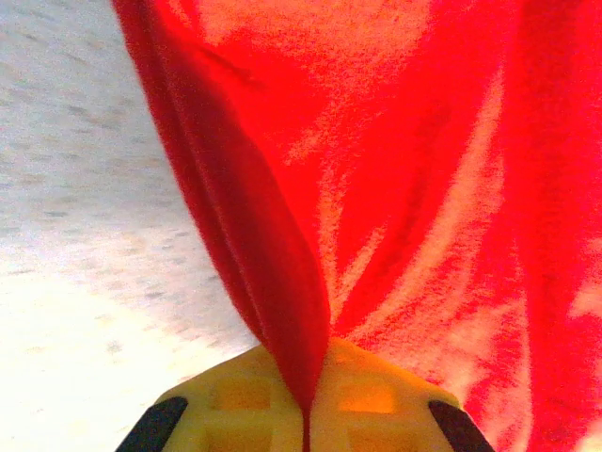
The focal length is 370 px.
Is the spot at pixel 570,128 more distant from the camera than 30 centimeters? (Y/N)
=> N
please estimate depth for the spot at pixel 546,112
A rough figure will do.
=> Maybe 14 centimeters.
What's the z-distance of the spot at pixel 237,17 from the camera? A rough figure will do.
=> Estimated at 12 centimeters.
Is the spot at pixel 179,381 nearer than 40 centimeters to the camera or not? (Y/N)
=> Y
